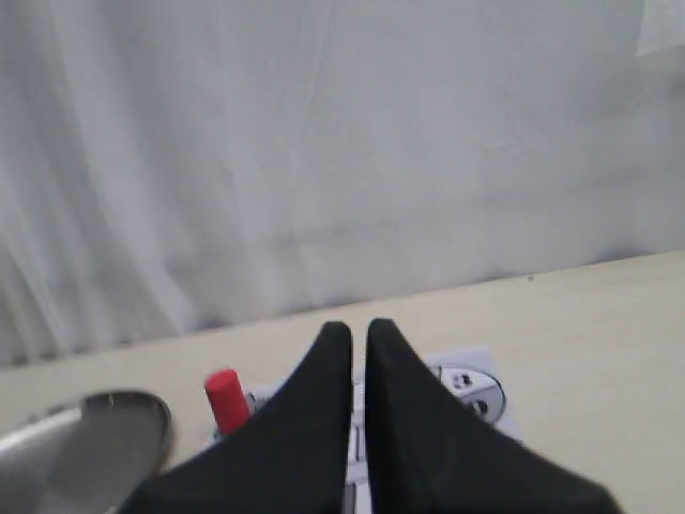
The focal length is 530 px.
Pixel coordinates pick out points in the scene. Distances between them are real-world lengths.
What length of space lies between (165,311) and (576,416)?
57.9 centimetres

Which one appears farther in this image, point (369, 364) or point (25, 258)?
point (25, 258)

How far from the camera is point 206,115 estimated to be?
0.691 metres

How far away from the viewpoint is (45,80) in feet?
2.249

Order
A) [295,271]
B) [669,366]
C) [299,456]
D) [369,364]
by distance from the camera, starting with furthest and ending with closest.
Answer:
[295,271]
[669,366]
[369,364]
[299,456]

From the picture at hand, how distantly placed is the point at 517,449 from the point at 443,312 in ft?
2.044

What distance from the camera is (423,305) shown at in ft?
2.318

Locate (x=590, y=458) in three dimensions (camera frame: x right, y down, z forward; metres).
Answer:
(0.188, 0.168, 0.402)

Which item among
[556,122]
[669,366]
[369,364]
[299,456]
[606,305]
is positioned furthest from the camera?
[556,122]

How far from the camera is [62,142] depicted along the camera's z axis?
717mm

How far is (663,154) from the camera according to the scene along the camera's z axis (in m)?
0.664

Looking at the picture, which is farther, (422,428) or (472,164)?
(472,164)

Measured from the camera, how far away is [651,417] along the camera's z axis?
0.428 m

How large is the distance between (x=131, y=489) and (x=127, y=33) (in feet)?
1.696

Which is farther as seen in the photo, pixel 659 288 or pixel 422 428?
pixel 659 288

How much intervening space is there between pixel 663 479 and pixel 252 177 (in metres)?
0.549

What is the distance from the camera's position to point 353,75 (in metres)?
0.659

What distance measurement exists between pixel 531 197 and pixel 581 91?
140mm

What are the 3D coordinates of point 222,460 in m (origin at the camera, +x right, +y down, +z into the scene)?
(-0.014, 0.026, 0.062)

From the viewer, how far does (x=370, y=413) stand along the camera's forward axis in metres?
0.104

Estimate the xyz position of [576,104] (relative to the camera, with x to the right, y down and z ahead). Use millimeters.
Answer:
(288, -161, 651)

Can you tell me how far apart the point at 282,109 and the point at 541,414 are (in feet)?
1.510

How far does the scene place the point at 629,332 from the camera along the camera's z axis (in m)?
0.545
